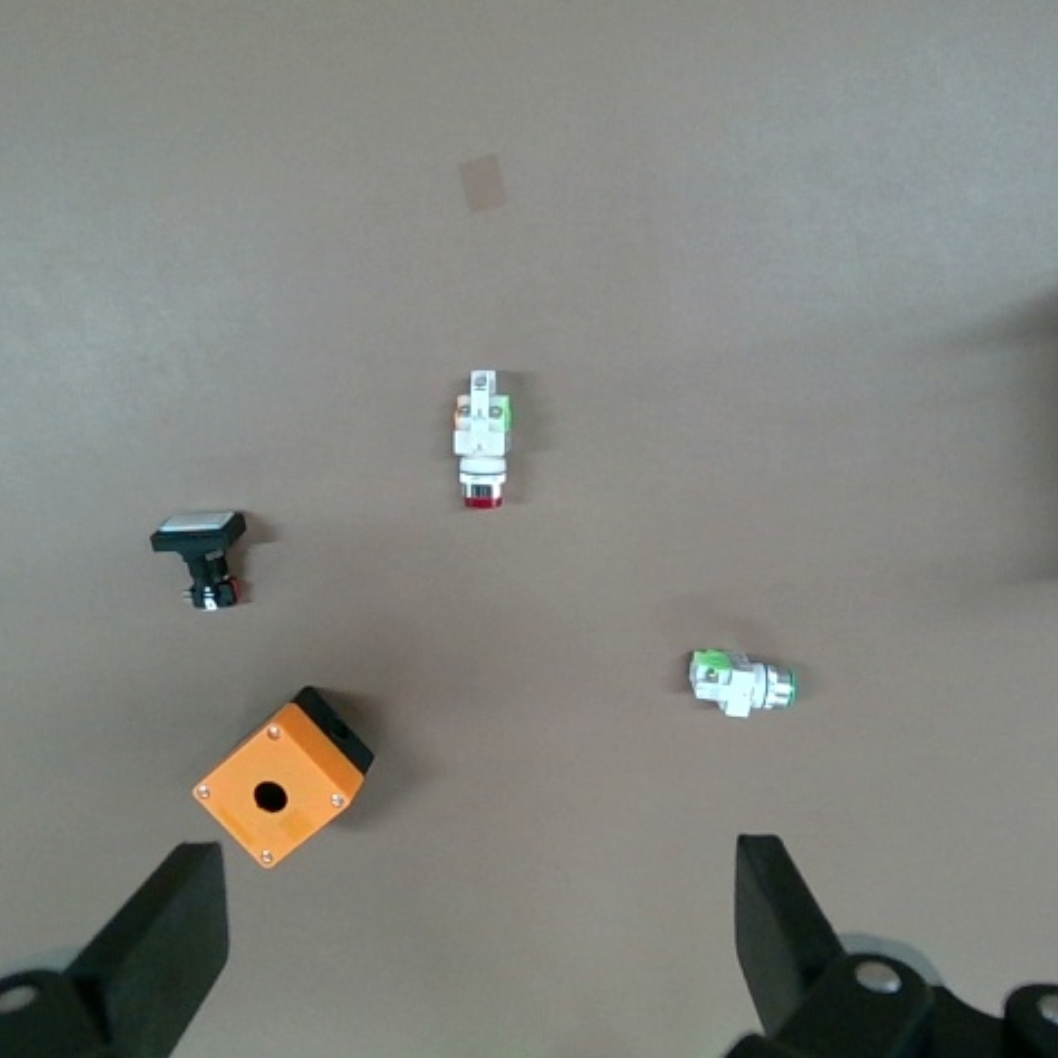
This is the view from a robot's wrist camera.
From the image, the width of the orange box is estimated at ninety-seven millimetres.
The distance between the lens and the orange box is five hundred thirty-nine millimetres.
